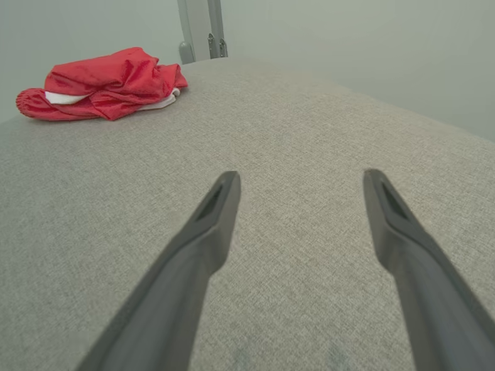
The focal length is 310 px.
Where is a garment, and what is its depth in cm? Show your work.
Location: (102, 85)
Endpoints: (17, 108), (180, 70)
Apparent span = sqrt((180 - 17)^2 + (108 - 70)^2) = 167 px
Physical span: about 19.5 cm
Distance from the camera = focal length * physical span / apparent span = 310 * 19.5 / 167 = 36.2 cm
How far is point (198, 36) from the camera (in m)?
1.033
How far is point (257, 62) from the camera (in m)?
0.567
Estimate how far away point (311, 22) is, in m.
0.801
